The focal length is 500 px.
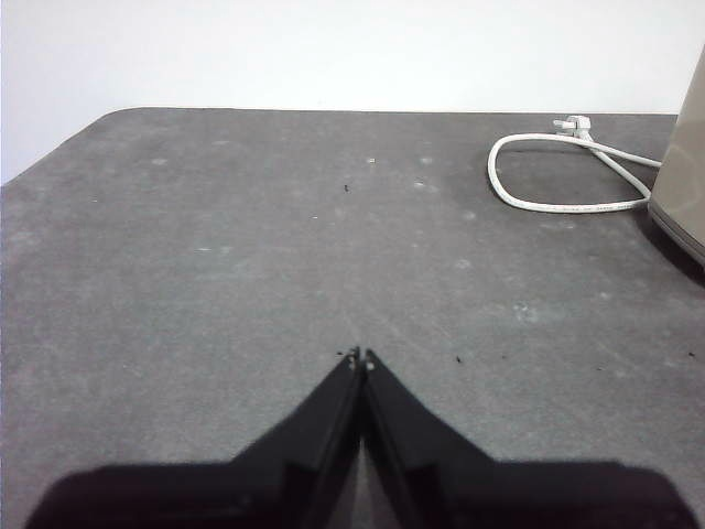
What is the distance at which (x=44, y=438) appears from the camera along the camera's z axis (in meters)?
0.251

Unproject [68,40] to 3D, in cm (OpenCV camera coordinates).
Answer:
(-39.1, -30.2, 67.2)

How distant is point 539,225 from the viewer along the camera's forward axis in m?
0.449

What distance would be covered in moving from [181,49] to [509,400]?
0.641 metres

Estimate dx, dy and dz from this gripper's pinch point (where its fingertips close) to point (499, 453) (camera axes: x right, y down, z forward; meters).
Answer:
(0.069, 0.067, 0.116)

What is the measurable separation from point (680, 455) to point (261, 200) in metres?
0.377

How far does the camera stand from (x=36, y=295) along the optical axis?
0.348m

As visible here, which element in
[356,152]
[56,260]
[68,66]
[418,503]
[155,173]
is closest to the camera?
[418,503]

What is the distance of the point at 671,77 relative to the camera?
736 millimetres

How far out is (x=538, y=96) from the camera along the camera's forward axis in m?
0.744

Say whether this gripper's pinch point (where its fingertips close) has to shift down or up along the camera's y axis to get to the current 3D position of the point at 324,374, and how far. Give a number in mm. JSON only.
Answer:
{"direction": "down", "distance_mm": 37}

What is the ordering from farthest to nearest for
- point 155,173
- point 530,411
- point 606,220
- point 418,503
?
point 155,173 → point 606,220 → point 530,411 → point 418,503

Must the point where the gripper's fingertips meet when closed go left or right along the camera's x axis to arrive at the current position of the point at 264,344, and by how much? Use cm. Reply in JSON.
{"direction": "left", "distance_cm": 5.9}

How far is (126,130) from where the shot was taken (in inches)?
25.28

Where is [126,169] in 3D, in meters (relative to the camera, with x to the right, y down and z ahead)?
(-0.249, -0.102, 0.535)

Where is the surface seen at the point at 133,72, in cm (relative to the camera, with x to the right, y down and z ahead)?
(-31.5, -26.8, 69.9)

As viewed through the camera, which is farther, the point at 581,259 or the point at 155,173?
the point at 155,173

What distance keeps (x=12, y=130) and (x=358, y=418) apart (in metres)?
0.820

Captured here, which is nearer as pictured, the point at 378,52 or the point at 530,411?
the point at 530,411

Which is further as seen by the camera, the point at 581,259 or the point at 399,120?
the point at 399,120

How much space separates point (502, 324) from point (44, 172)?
0.483m

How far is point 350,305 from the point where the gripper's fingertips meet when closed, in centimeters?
21.3

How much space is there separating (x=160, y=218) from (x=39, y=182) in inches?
6.33

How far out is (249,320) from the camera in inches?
12.99

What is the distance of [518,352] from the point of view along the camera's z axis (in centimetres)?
31.1

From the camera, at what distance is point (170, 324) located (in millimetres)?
325

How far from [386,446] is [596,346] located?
0.889 feet
